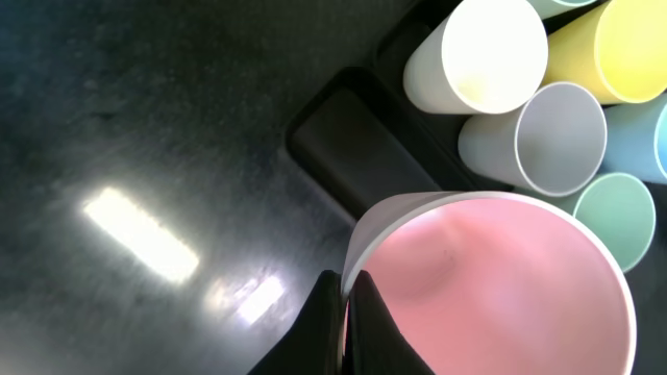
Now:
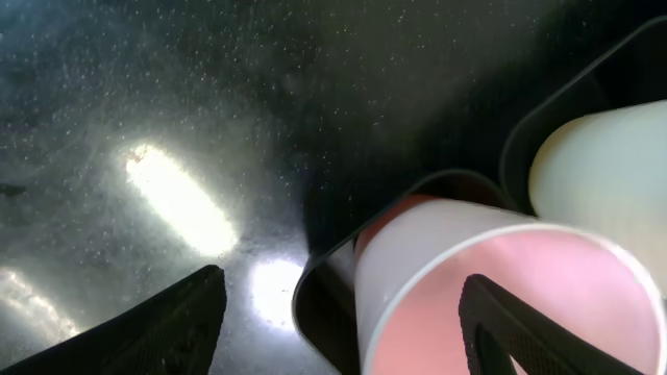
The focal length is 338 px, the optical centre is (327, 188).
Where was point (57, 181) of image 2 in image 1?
[132, 108]
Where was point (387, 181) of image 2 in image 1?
[322, 96]
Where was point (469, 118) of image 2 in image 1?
[362, 57]
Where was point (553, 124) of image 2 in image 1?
[408, 57]
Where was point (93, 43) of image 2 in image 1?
[149, 28]
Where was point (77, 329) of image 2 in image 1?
[147, 201]
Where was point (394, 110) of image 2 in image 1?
[320, 56]
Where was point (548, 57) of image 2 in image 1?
[399, 22]
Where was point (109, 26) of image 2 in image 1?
[158, 19]
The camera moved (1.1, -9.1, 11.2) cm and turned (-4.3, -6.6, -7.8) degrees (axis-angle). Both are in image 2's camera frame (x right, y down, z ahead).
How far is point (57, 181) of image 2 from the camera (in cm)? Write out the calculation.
Match in image 1: (132, 108)
Lens distortion: small
With the camera's turn undone = (132, 108) rotated by (4.3, 6.6, 7.8) degrees = (191, 63)
Shift in x = 191 − 57 = 134 px
Pixels from centre = 191 − 327 = -136 px
Depth = (focal length × move right − pixels from centre × move ahead) ÷ shift = (338 × 1.1 − (-136) × 11.2) ÷ 134 = (371.8 − (-1523.2)) ÷ 134 = 1895 ÷ 134 = 14.1 cm
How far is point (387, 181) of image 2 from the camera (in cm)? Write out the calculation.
Match in image 1: (322, 96)
Lens distortion: small
With the camera's turn undone = (322, 96) rotated by (4.3, 6.6, 7.8) degrees = (376, 70)
Shift in y = 70 − 181 = -111 px
Pixels from centre = 70 − 188 = -118 px
Depth = (focal length × move down − pixels from centre × move ahead) ÷ shift = (338 × (-9.1) − (-118) × 11.2) ÷ (-111) = (-3075.8 − (-1321.6)) ÷ (-111) = -1754.2 ÷ (-111) = 15.8 cm
